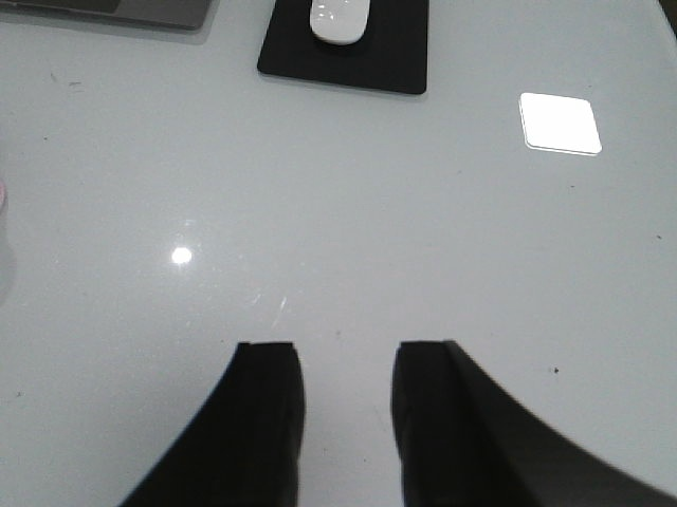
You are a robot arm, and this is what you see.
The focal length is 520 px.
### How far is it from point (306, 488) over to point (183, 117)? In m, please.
About 0.317 meters

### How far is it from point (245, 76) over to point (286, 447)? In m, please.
About 0.457 meters

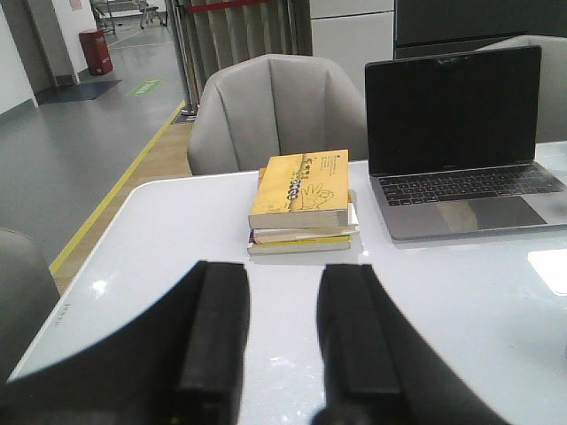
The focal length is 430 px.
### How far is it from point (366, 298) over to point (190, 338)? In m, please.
About 0.038 meters

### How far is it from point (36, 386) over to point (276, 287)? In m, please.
About 0.534 meters

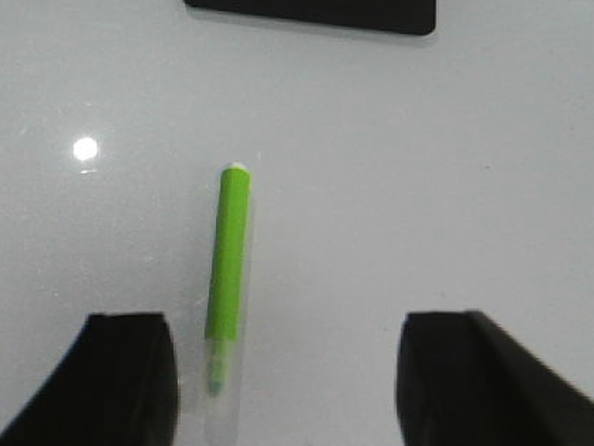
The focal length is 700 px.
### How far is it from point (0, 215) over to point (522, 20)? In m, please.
About 0.338 meters

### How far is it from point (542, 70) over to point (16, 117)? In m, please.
About 0.317 meters

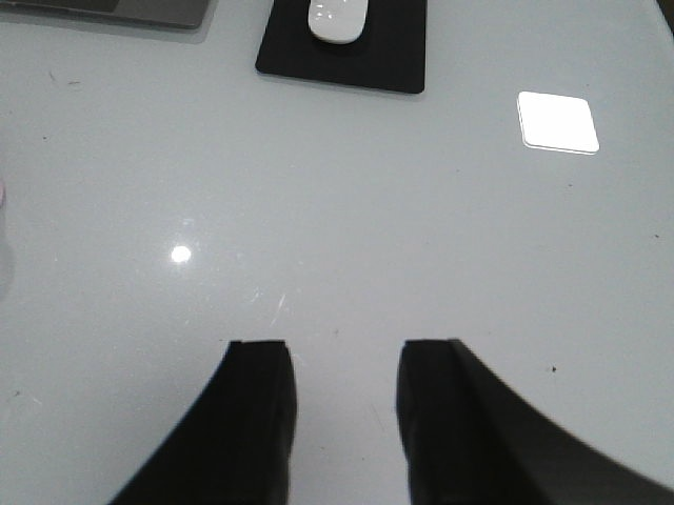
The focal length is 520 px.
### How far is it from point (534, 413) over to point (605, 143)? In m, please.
About 0.467 meters

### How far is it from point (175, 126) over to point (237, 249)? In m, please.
About 0.139 meters

